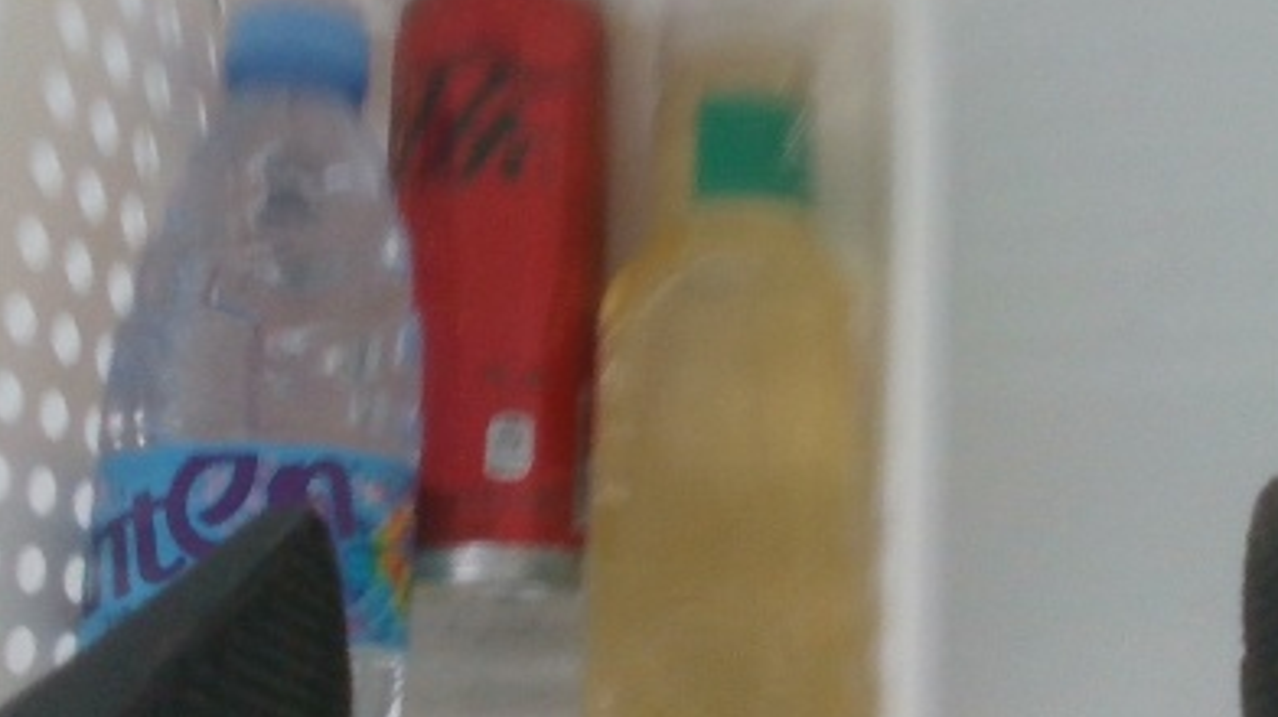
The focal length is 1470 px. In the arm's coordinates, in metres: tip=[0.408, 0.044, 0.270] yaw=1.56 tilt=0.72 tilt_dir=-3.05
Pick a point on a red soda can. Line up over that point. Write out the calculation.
Red soda can: at (503, 255)
Where the gripper would land: (879, 667)
Offset right in the picture: about -0.080 m
Offset up in the picture: about 0.094 m
Picture right, in the arm's axes = (cos(yaw), sin(yaw)) = (cos(1.56), sin(1.56)) = (0.011, 1.000)
Picture up, in the arm's axes = (-sin(yaw), cos(yaw)) = (-1.000, 0.011)
Move = offset right * picture right + offset up * picture up = -0.080 * (0.011, 1.000) + 0.094 * (-1.000, 0.011) = (-0.095, -0.079) m
New position = tip + move = (0.408, 0.044) + (-0.095, -0.079) = (0.313, -0.035) m
Distance to move = sqrt((-0.095)^2 + (-0.079)^2) = 0.124 m
Lined up before the move (within 0.02 m)? 0.124 >= 0.02, so no
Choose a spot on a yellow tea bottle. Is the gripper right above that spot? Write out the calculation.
Yellow tea bottle: at (731, 448)
Where the gripper would land: (879, 667)
Offset right in the picture: about -0.026 m
Offset up in the picture: about 0.043 m
Picture right, in the arm's axes = (cos(yaw), sin(yaw)) = (cos(1.56), sin(1.56)) = (0.011, 1.000)
Picture up, in the arm's axes = (-sin(yaw), cos(yaw)) = (-1.000, 0.011)
Move = offset right * picture right + offset up * picture up = -0.026 * (0.011, 1.000) + 0.043 * (-1.000, 0.011) = (-0.043, -0.026) m
New position = tip + move = (0.408, 0.044) + (-0.043, -0.026) = (0.365, 0.018) m
Distance to move = sqrt((-0.043)^2 + (-0.026)^2) = 0.050 m
Lined up (within 0.02 m)? 0.050 >= 0.02, so no
